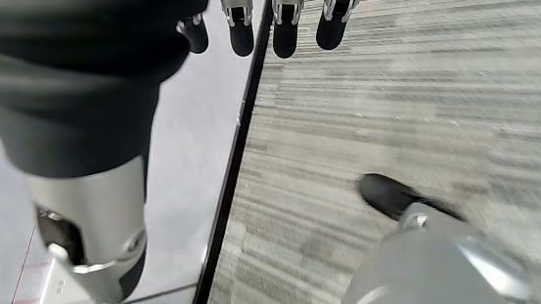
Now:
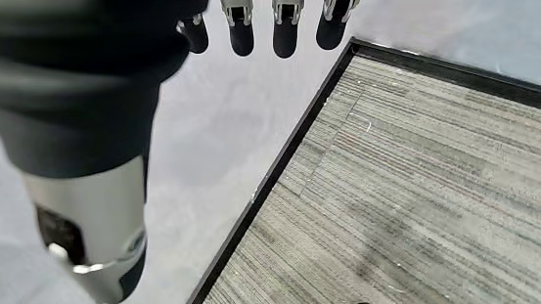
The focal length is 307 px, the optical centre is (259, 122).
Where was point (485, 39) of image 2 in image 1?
out of view
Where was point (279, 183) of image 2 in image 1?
[256, 106]
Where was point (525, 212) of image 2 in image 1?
[439, 32]
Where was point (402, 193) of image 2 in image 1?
[349, 64]
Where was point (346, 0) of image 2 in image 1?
on the gripper
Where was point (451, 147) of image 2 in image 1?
[373, 13]
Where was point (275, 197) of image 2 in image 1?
[257, 117]
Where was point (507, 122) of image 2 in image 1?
out of view
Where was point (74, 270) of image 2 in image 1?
on the gripper
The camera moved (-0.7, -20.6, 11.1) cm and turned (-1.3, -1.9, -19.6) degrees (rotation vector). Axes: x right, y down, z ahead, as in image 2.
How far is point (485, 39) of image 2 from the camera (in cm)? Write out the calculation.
Match in image 1: out of view, so can't triangulate
Depth ≈ 48.3 cm
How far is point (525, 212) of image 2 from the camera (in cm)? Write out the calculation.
Match in image 1: (439, 32)
Lens distortion: small
With the camera's turn undone = (439, 32) rotated by (1.3, 1.9, 19.6) degrees = (475, 92)
Parallax in y = 92 − 212 = -120 px
Pixels from centre = 92 − 122 = -30 px
Depth = (focal length × move down − pixels from centre × move ahead) ÷ parallax = (307 × (-20.6) − (-30) × 11.1) ÷ (-120) = (-6324.2 − (-333)) ÷ (-120) = -5991.2 ÷ (-120) = 49.9 cm
